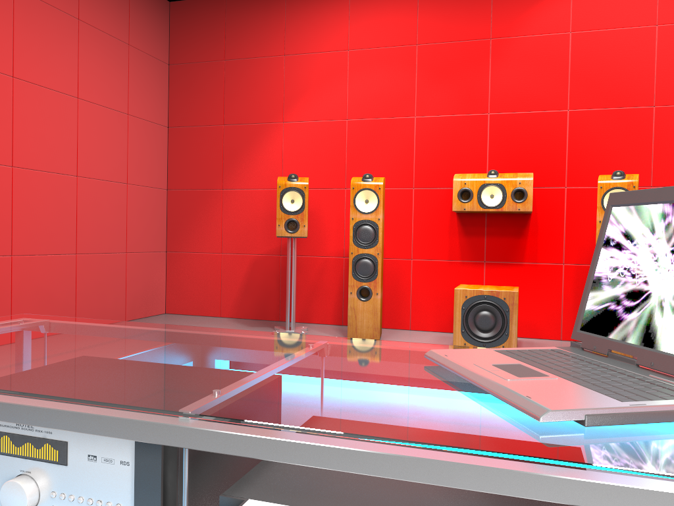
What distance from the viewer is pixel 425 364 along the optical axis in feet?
3.04

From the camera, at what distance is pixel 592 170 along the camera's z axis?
375cm

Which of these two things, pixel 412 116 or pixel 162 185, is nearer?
pixel 412 116

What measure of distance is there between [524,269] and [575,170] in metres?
0.72

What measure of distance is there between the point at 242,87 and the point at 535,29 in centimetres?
214

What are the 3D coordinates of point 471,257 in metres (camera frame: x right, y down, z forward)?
(0.92, 0.03, 3.99)

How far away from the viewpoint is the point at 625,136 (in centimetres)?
369

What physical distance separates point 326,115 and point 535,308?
78.9 inches

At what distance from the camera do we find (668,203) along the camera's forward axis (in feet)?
2.87

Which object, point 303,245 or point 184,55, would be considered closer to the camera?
point 303,245

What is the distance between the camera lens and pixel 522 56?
12.7 ft

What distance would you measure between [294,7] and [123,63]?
51.5 inches

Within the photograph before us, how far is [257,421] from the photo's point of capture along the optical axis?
621 millimetres

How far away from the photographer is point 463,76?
13.1 feet

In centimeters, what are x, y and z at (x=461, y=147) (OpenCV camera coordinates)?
(85, -72, 400)

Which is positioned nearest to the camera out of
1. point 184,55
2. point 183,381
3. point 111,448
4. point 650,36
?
point 111,448

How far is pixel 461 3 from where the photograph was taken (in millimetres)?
3981

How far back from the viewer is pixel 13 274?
3.30 metres

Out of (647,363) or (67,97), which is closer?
(647,363)

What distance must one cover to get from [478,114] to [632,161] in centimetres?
101

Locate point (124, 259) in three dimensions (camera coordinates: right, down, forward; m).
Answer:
(-1.54, 0.05, 4.22)

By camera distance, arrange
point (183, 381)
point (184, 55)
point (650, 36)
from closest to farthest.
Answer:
point (183, 381), point (650, 36), point (184, 55)

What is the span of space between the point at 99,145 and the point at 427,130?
7.35 ft
